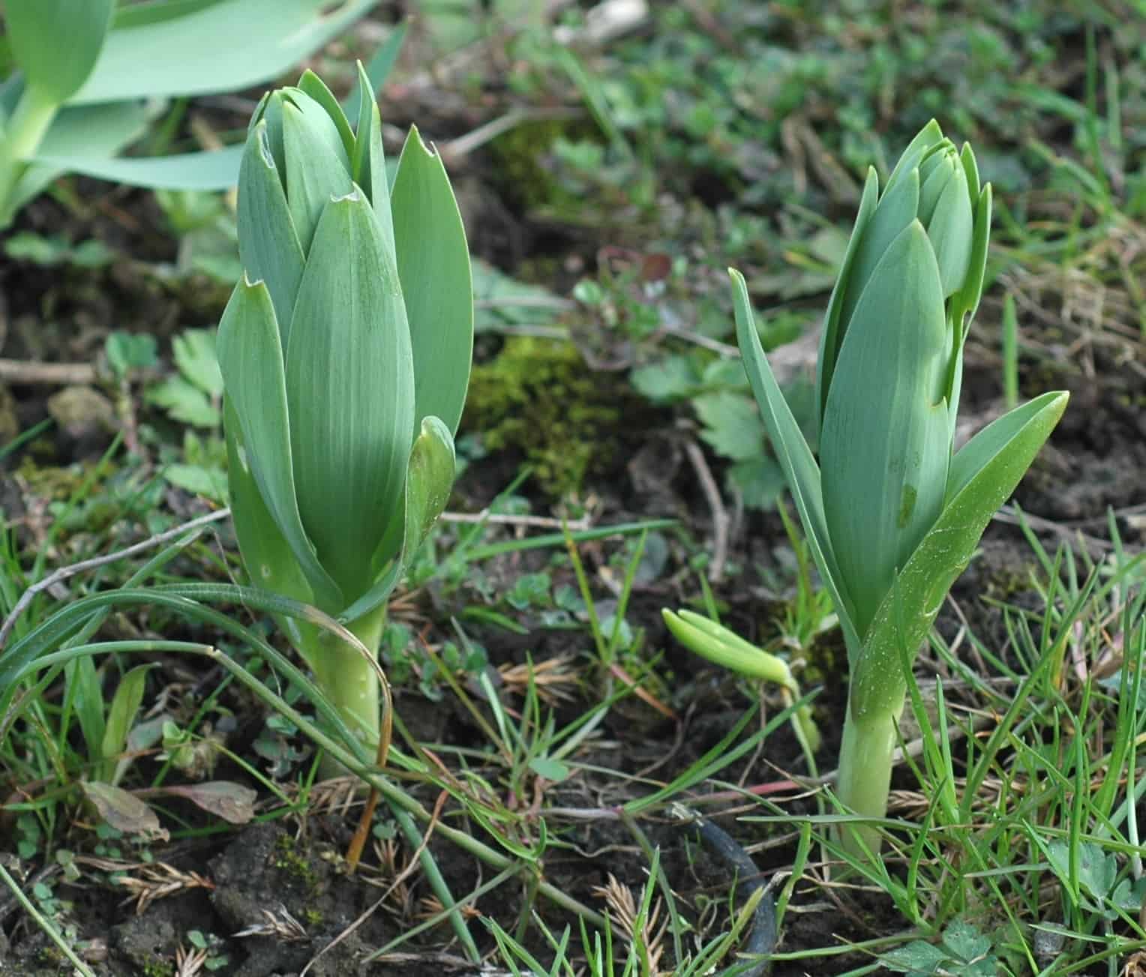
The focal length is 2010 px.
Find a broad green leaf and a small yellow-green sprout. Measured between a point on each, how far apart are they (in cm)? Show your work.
Broad green leaf: pixel (888, 424), depth ~ 50.1 cm
Small yellow-green sprout: pixel (742, 663), depth ~ 55.1 cm
Difference across the image ~ 7.1 cm
Depth difference = 55.1 - 50.1 = 5.0 cm
Distance = sqrt(difference across the image**2 + depth difference**2) = sqrt(7.1**2 + 5.0**2) = 8.7 cm
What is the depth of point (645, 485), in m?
0.74
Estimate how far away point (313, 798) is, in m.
0.59
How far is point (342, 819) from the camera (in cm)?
58.6
